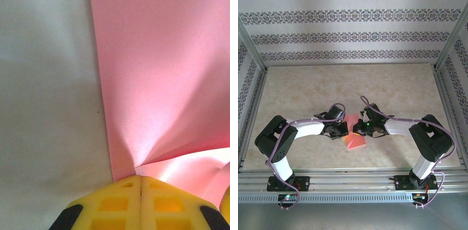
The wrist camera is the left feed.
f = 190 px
Robot, how far up or down in your own frame do you need to shift to line up with the paper at (181, 72) in inches? up: 2.1
How far is it, along the gripper's heading, from the fingertips to the paper at (181, 72) in inches? Leave out the unit. 0.6
Tell me the sideways offset of the paper at (181, 72) relative to the end effector. In inches, please. right: 0.7
